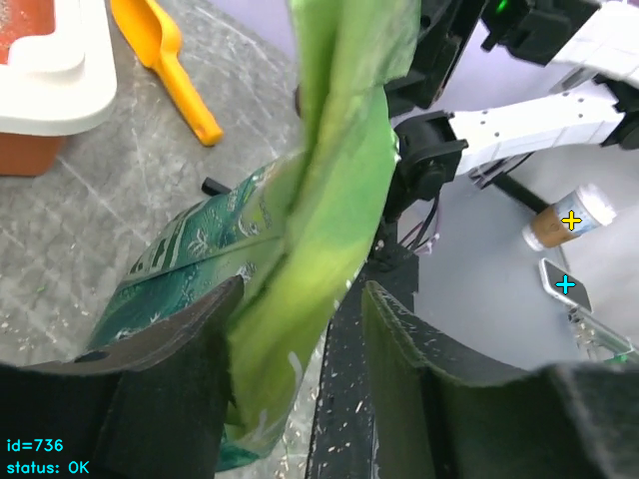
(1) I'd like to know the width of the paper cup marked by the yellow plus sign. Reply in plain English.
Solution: The paper cup marked by the yellow plus sign: about 2.9in.
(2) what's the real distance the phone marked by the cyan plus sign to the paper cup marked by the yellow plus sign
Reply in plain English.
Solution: About 5.1in, straight-line.
